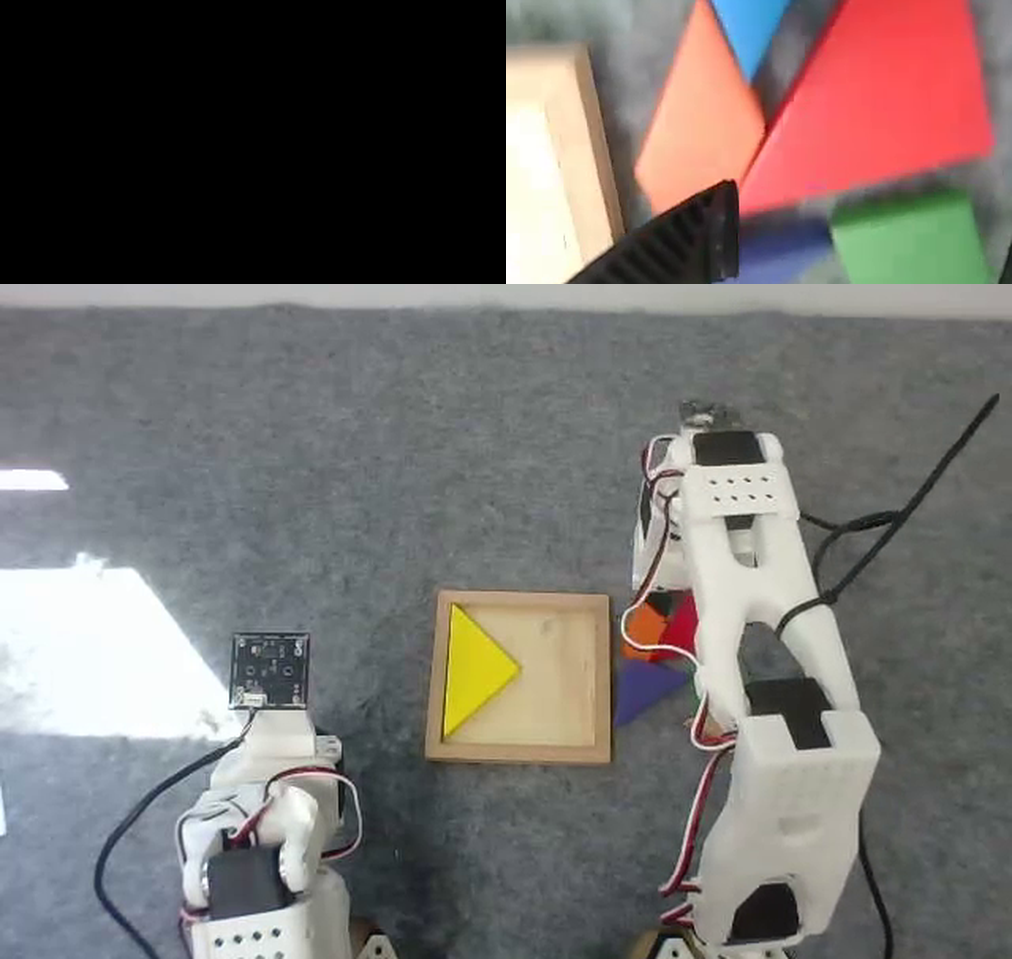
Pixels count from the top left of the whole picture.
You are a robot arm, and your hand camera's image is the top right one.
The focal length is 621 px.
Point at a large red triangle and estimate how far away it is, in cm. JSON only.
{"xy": [885, 66], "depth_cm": 13.7}
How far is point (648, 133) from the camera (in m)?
0.16
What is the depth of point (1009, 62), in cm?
14.6
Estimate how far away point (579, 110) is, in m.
0.14
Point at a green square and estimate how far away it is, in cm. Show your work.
Location: (915, 258)
Opposite edges: (847, 276), (982, 245)
Span in the image = sqrt((982 - 847)^2 + (276 - 245)^2) = 139 px
Actual span ≈ 3.5 cm
Distance from the camera = focal length * actual span / span in the image = 621 * 3.5 / 139 = 15.6 cm
